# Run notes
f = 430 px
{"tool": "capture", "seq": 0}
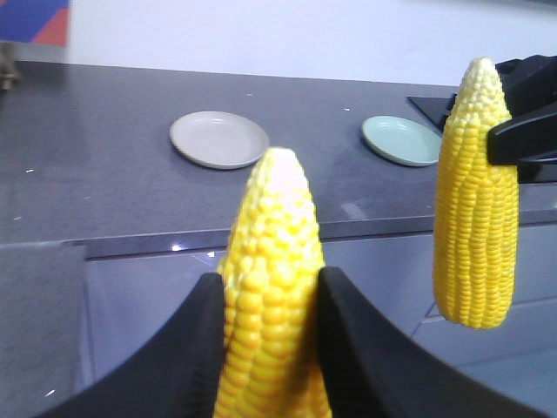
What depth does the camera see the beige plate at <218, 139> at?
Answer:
Measured from the camera, the beige plate at <218, 139> is 85.9 cm away.
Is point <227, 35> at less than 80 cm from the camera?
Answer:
no
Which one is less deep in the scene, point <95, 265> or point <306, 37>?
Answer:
Comparing how far point <95, 265> and point <306, 37> are from the camera, the nearer is point <95, 265>.
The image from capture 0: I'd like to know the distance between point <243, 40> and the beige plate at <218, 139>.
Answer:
The actual distance between point <243, 40> and the beige plate at <218, 139> is close to 45.1 cm.
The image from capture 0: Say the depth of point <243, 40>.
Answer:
The range from the camera to point <243, 40> is 118.4 cm.
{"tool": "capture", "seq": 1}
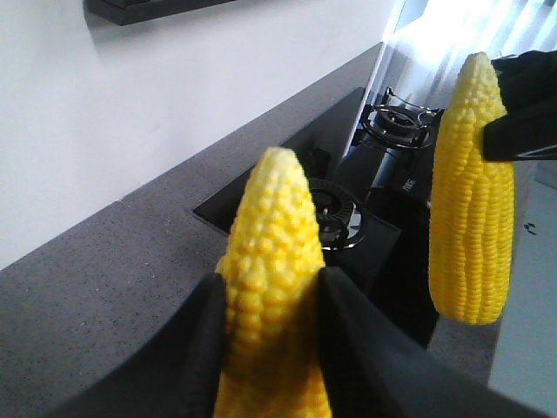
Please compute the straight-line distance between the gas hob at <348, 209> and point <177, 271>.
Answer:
Going straight from the gas hob at <348, 209> to point <177, 271> covers 28.8 cm.
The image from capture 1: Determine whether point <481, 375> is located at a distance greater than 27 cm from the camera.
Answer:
yes
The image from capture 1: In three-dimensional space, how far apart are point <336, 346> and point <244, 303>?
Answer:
Point <244, 303> lies at a distance from point <336, 346> of about 2.5 cm.
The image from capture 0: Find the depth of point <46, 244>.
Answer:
Seen from the camera, point <46, 244> lies at a depth of 62.6 cm.
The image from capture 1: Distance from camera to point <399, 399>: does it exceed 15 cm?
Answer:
no
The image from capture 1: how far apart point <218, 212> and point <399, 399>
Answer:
The estimated distance from point <399, 399> to point <218, 212> is 62.3 cm.
